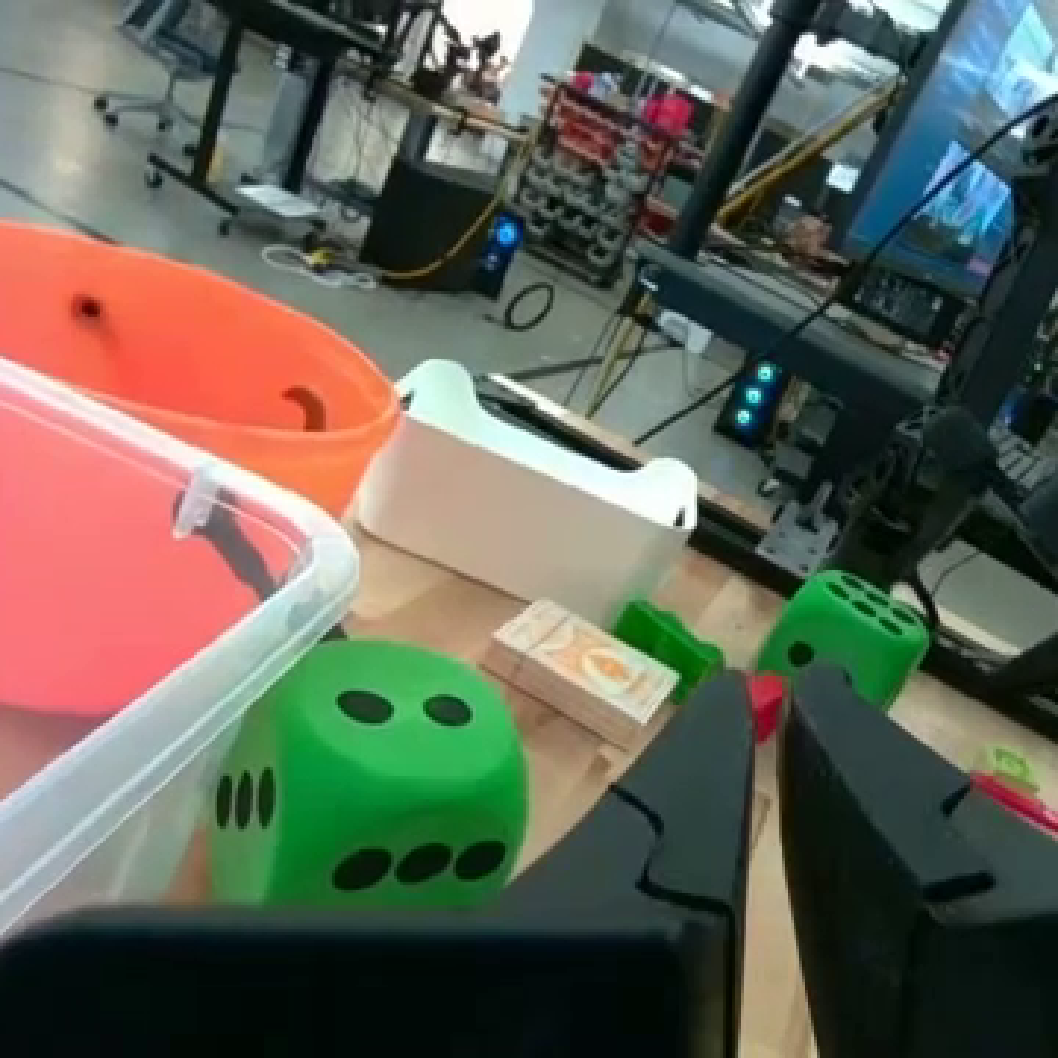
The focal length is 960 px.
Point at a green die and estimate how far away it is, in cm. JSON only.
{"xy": [365, 818], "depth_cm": 26.6}
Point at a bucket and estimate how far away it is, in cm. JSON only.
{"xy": [27, 583], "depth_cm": 28.3}
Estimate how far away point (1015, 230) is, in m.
0.691
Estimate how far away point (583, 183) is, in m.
4.896
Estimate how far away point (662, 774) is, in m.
0.078
